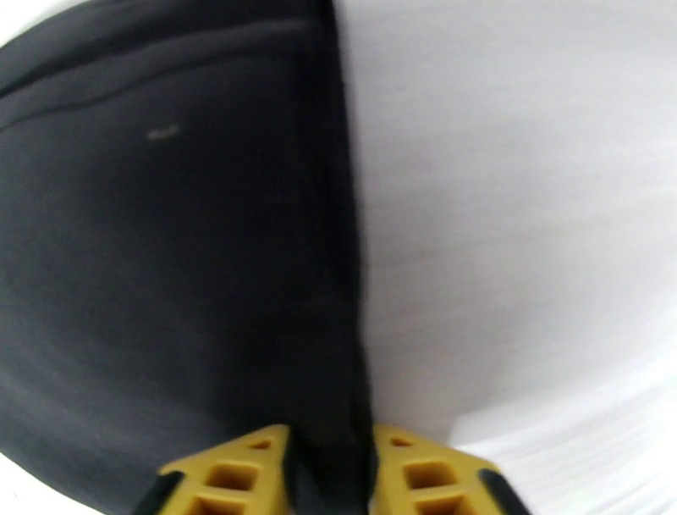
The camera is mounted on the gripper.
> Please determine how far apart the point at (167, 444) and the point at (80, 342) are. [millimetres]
About 41 mm
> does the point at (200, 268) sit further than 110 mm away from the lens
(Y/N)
N
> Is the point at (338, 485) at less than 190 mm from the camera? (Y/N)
Y
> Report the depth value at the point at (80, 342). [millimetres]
About 80 mm
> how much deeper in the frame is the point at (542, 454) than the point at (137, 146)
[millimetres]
About 25 mm
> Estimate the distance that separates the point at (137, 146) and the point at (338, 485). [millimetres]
About 102 mm
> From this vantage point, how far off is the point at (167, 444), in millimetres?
About 90 mm
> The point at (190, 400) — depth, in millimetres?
About 82 mm
